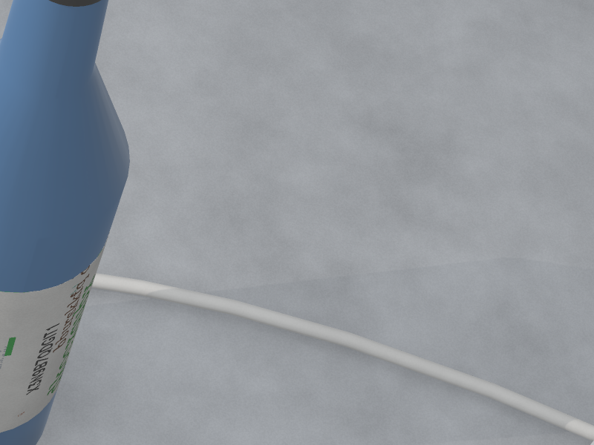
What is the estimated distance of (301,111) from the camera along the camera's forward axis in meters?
1.020

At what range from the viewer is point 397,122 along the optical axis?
1.031 metres

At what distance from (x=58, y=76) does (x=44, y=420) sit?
229mm

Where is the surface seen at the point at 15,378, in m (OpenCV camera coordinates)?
(-0.108, 0.060, 0.801)

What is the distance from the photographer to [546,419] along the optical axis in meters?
0.952

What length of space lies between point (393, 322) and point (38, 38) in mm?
341

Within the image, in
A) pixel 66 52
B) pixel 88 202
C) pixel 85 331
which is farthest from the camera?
pixel 85 331

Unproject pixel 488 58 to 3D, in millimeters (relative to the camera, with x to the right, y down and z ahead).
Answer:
(98, -84, 1070)

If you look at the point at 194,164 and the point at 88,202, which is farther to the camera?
the point at 194,164

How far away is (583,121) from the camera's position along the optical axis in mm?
1063

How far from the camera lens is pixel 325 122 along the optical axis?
102.0 cm

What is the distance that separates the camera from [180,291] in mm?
936

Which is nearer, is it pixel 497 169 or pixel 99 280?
pixel 99 280

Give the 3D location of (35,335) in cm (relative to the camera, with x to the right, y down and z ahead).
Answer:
(-9.7, 4.2, 77.8)

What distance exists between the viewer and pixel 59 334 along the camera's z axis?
792 millimetres

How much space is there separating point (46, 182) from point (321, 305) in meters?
0.276

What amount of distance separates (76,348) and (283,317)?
95 mm

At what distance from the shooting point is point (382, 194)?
100.4cm

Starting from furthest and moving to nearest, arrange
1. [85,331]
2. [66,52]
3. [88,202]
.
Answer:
[85,331], [88,202], [66,52]

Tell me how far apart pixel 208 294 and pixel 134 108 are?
0.359 feet

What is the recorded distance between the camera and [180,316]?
93.7 centimetres
